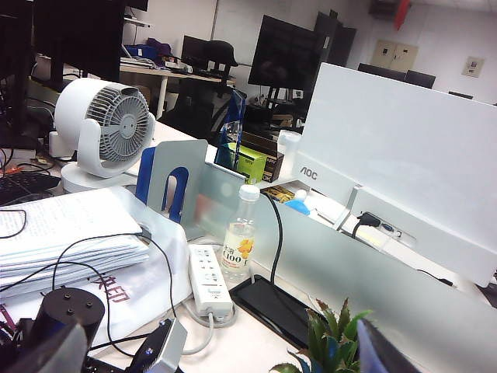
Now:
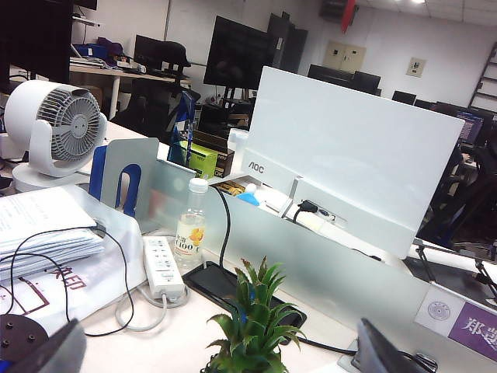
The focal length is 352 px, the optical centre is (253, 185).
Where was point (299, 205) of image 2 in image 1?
[358, 218]
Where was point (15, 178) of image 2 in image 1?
[64, 177]
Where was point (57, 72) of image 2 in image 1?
[108, 72]
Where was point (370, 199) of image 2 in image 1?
[445, 215]
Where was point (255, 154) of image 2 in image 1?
[308, 158]
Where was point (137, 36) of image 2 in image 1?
[185, 37]
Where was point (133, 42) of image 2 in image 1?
[181, 43]
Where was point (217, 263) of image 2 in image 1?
[267, 278]
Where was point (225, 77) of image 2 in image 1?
[269, 77]
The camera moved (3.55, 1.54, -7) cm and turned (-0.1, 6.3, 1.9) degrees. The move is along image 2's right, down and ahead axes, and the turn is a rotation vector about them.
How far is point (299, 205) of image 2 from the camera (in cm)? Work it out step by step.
In image 1: (358, 218)
Lens distortion: small
Corrected for the turn = (358, 218) rotated by (0.1, -6.3, -1.9) degrees = (318, 214)
Disparity in x = 318 - 299 = 19 px
Pixels from centre = 318 - 253 = 65 px
Depth = (focal length · move right - pixels from centre · move ahead) / disparity = (352 · 3.55 - 65 · (-7)) / 19 = (1249.6 - (-455)) / 19 = 1704.6 / 19 = 89.7 cm
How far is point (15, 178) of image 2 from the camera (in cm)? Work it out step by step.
In image 1: (64, 177)
Lens distortion: small
Corrected for the turn = (64, 177) rotated by (0.1, -6.3, -1.9) degrees = (11, 183)
Disparity in y = 183 - 178 = 5 px, too small to triangulate
Depth ≈ 91.4 cm
